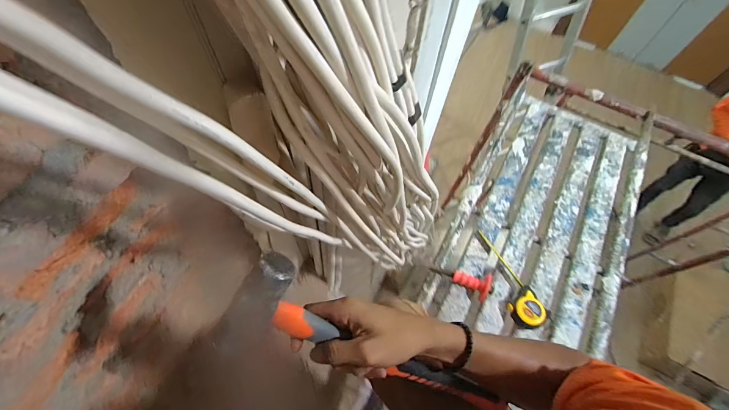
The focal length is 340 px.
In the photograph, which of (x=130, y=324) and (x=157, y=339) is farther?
(x=157, y=339)

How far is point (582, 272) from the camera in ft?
3.316

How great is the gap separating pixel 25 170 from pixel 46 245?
79 mm

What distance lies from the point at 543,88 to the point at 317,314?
217.6cm

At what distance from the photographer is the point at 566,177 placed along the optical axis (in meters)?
1.148

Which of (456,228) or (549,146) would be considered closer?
(456,228)

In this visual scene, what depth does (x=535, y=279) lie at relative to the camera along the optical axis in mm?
990

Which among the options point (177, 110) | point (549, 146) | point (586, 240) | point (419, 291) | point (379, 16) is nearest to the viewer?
point (177, 110)

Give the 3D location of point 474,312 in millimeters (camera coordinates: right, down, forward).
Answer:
(295, 290, 917)

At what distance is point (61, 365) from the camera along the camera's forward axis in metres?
0.463

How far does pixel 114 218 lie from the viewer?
40.7 centimetres

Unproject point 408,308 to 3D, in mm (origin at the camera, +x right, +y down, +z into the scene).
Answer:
(67, 158, 520)

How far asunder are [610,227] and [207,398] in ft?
4.143

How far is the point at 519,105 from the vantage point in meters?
1.286

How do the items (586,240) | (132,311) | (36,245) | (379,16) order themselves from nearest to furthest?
(379,16) → (36,245) → (132,311) → (586,240)

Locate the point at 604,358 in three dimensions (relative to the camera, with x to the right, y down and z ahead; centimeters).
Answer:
(64.6, 41.4, 91.9)

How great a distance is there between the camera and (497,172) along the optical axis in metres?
1.120

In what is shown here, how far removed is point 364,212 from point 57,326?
16.49 inches

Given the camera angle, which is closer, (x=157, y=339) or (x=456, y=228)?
(x=157, y=339)

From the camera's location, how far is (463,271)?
3.155 ft

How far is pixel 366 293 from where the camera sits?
1.411m

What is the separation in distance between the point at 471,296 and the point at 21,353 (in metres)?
0.887

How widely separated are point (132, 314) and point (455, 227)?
0.810 metres
